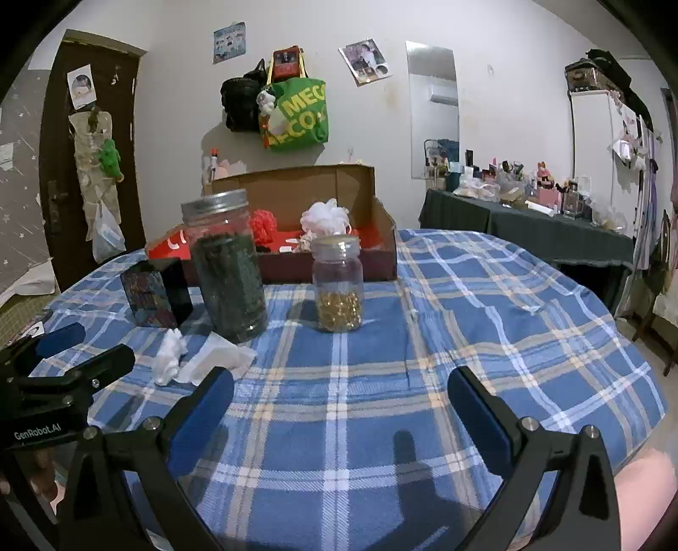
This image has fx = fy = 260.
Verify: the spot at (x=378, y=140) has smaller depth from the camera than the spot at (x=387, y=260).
No.
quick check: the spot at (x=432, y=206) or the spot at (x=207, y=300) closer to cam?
The spot at (x=207, y=300).
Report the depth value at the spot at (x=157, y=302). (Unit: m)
0.223 m.
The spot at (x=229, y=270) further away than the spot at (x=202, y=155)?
No.
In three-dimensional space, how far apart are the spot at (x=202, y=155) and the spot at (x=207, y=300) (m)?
1.467 m.
